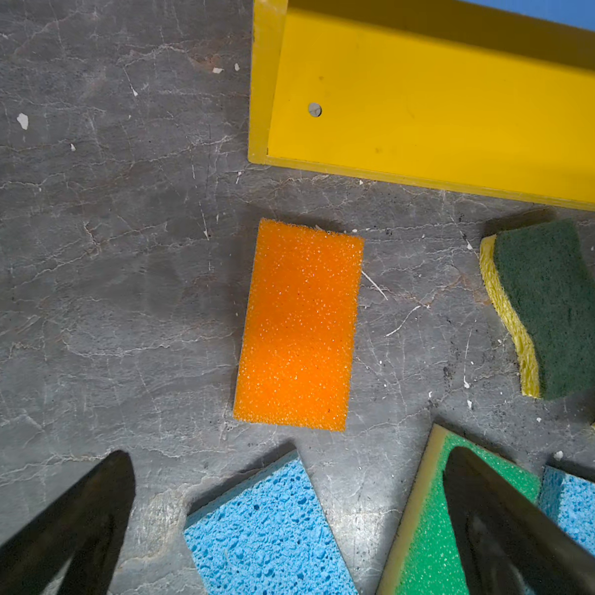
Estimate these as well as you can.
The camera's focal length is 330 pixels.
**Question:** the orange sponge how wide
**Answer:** Approximately 6.8 cm

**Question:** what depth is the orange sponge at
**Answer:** Approximately 20.4 cm

